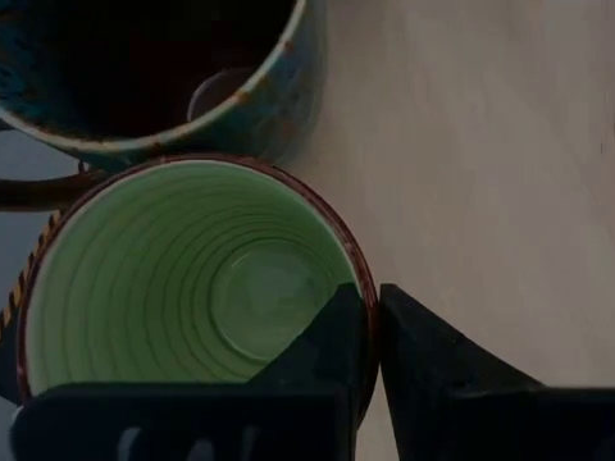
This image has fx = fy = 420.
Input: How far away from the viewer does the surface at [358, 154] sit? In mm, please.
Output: 203 mm
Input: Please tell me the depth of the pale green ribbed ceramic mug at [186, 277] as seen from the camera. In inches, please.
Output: 5.3 in
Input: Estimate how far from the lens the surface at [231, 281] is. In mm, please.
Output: 148 mm
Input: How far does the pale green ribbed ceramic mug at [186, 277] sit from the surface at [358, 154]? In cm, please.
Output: 10.7 cm
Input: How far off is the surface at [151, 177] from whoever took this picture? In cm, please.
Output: 10.1 cm
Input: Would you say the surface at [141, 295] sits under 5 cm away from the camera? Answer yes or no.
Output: no
